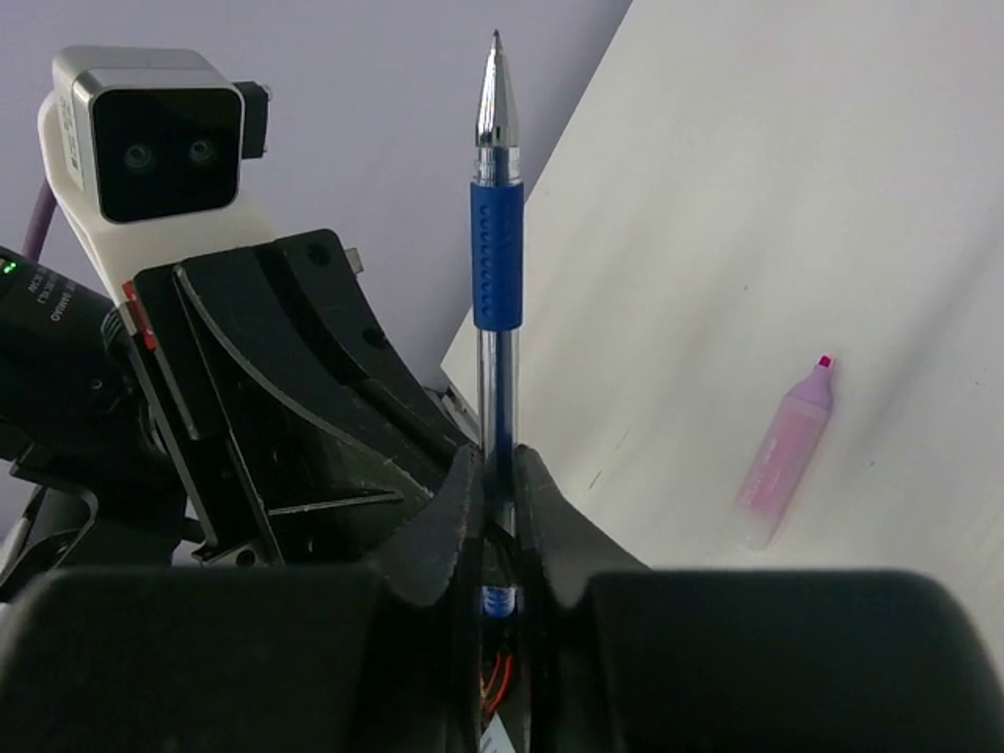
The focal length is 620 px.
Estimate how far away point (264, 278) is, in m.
0.178
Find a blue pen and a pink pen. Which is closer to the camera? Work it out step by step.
Blue pen: at (496, 187), depth ~ 11.0 cm
Pink pen: at (778, 466), depth ~ 30.5 cm
Depths: 11.0 < 30.5
Answer: blue pen
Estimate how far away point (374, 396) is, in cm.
17.3
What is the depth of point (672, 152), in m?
0.457
